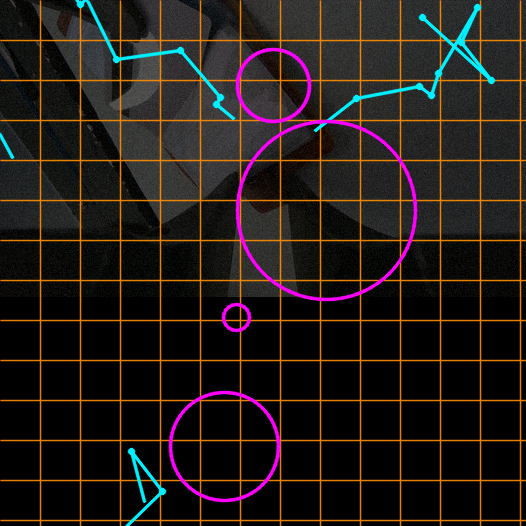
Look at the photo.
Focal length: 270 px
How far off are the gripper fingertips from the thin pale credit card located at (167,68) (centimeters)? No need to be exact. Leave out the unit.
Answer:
8
